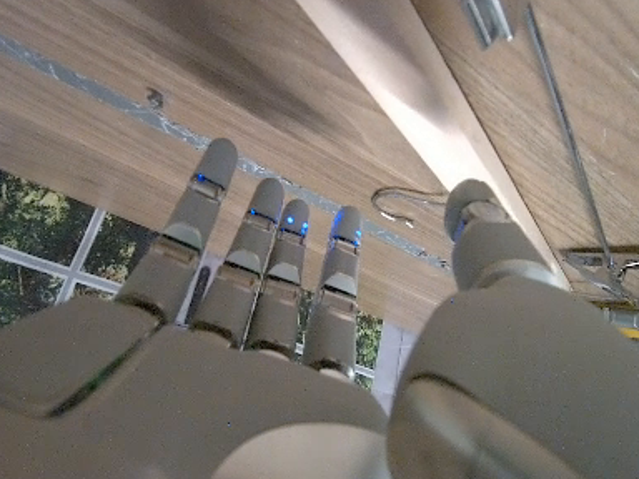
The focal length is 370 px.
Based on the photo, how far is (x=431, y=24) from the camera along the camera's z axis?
14.6 cm

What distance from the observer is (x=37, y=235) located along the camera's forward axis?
42.3 cm

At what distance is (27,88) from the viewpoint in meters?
0.25

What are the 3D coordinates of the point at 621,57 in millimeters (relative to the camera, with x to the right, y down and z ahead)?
(110, -61, 140)

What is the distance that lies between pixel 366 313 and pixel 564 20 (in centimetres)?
51.0

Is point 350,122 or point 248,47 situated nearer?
point 248,47

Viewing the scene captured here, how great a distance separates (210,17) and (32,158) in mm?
302

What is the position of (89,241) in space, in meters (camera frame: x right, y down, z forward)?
(-0.278, 0.004, 0.445)

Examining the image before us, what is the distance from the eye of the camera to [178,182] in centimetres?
33.0

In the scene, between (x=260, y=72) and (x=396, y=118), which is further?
(x=260, y=72)

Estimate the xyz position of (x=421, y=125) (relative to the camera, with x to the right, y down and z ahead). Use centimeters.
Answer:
(4.5, -4.5, 16.5)

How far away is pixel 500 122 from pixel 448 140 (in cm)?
3.2

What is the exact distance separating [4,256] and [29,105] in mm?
216

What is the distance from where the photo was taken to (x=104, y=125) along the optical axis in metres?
0.27

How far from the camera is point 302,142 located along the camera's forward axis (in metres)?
0.23

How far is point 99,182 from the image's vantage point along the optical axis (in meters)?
0.38

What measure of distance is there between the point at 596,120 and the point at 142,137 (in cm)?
27.5

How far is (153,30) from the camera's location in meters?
0.18

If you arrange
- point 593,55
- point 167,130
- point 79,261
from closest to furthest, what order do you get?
point 593,55 < point 167,130 < point 79,261

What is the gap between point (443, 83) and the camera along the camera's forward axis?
15.0 centimetres

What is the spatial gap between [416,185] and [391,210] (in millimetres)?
41

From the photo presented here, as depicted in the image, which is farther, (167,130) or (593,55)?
(167,130)

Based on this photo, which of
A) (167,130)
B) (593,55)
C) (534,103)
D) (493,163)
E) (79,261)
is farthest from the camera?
(79,261)
